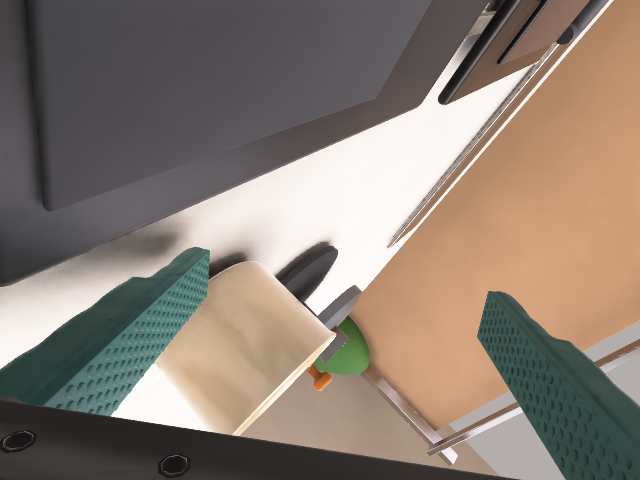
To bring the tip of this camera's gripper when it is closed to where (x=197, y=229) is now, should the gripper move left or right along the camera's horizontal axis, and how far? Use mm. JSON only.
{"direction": "left", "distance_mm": 72}

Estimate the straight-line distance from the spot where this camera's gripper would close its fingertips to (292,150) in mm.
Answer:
72

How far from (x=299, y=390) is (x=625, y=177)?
5.339ft

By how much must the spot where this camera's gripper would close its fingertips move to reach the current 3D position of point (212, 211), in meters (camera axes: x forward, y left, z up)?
(0.008, 0.064, 0.039)

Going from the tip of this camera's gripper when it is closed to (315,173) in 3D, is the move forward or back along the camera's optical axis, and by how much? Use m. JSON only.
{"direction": "forward", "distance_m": 0.078}

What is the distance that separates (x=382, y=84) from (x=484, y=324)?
11.6cm

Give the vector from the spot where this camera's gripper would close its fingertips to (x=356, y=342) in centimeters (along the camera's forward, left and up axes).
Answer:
(167.6, -14.5, -41.3)

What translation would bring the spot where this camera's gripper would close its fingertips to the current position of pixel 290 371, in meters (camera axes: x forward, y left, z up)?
(0.027, 0.027, -0.045)

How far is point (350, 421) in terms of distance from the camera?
215.8 centimetres

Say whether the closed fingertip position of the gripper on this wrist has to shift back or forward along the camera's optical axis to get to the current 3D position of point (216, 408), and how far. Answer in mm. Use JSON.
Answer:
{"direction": "forward", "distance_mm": 30}

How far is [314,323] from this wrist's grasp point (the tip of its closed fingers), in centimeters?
6.6

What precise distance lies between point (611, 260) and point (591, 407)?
1305 mm

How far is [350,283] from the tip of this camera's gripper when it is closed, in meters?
0.776

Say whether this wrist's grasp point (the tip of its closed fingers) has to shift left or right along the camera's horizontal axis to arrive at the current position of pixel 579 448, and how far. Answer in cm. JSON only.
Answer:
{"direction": "right", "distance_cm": 5.9}

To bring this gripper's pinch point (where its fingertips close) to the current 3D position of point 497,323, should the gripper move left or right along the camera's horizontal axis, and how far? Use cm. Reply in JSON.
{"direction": "right", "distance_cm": 6.3}

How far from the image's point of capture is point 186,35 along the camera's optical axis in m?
0.088

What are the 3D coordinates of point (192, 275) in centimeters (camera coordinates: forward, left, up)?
(18.1, 5.2, -1.5)

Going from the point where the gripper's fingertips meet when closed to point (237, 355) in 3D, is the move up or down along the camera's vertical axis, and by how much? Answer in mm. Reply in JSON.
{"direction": "down", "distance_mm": 37}

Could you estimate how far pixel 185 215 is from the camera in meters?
0.197

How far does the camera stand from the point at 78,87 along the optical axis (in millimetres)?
78
